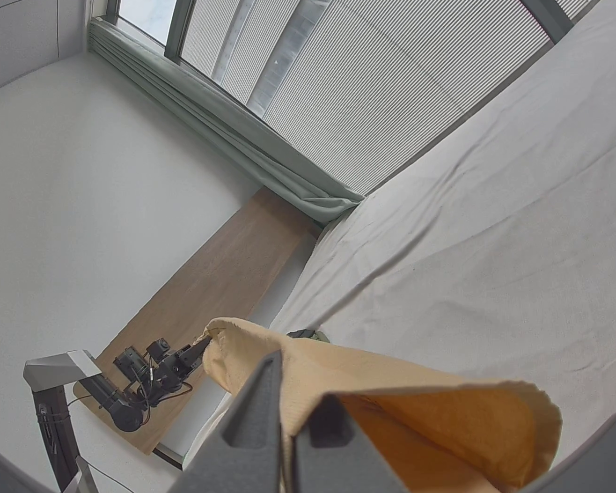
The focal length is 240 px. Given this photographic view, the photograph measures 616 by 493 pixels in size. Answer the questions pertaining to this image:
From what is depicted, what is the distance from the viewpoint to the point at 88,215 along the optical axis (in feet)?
3.01

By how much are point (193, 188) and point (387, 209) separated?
1.06 m

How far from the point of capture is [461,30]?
2.223 ft

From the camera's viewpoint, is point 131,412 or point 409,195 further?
point 409,195

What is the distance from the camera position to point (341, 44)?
90.7 centimetres

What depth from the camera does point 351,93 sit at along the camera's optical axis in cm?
104.7

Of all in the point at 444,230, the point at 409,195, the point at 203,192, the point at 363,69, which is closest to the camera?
the point at 444,230

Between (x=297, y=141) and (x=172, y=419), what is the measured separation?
1490 millimetres

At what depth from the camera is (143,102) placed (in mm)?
1313

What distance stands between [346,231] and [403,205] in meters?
0.37

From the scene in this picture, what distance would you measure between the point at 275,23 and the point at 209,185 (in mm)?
980

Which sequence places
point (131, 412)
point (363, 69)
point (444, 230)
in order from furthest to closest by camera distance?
1. point (363, 69)
2. point (444, 230)
3. point (131, 412)

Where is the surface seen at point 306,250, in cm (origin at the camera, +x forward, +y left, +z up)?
(155.1, 1.0, -2.4)

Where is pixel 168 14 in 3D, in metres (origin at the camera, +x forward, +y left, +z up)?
(1.057, 0.939, 1.592)

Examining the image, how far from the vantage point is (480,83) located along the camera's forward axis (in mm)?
787

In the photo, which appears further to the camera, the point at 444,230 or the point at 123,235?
the point at 123,235

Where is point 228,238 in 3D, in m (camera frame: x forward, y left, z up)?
(1.224, 0.416, 0.039)

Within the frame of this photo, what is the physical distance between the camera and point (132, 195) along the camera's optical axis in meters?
1.08

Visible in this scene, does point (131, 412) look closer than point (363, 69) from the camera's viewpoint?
Yes

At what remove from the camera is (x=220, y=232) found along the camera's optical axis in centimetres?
121.5

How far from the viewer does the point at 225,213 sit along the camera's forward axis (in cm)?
133.6

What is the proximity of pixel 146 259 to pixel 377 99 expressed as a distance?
4.413ft

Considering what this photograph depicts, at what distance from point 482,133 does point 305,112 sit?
881mm
